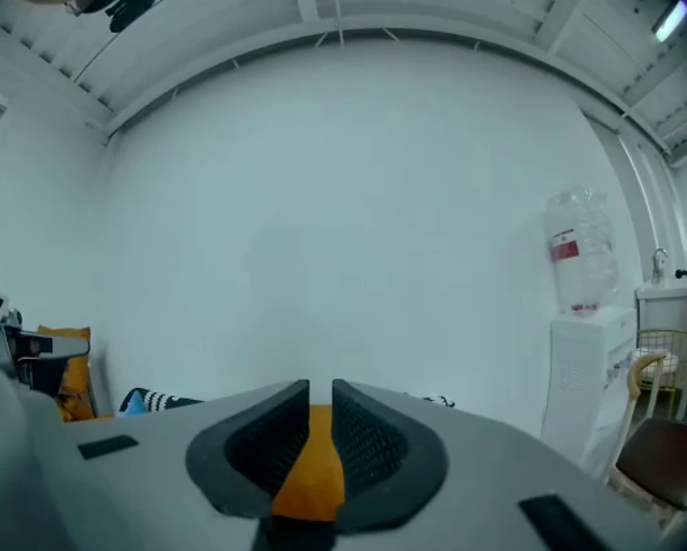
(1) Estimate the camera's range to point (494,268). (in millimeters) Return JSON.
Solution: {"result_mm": 661}
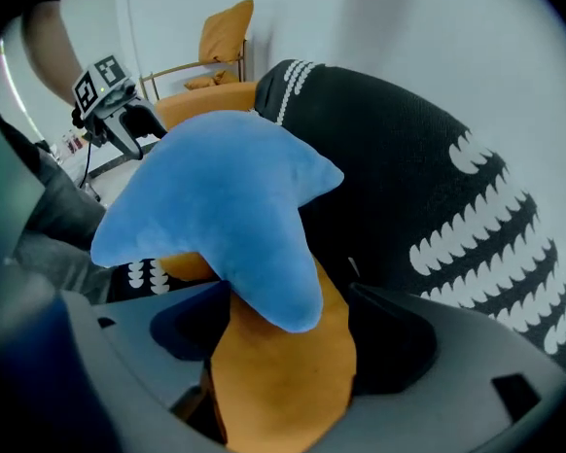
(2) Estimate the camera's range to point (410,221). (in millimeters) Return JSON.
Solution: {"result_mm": 165}
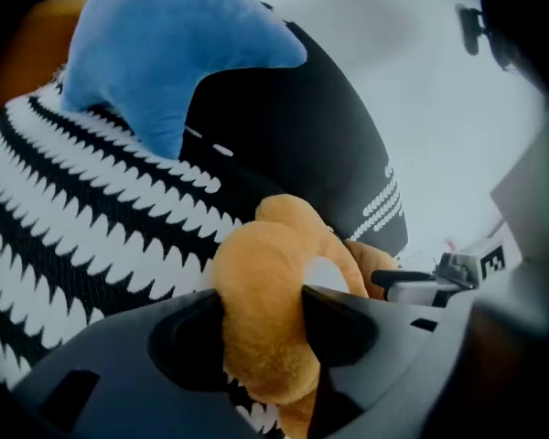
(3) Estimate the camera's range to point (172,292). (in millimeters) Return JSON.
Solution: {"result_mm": 83}
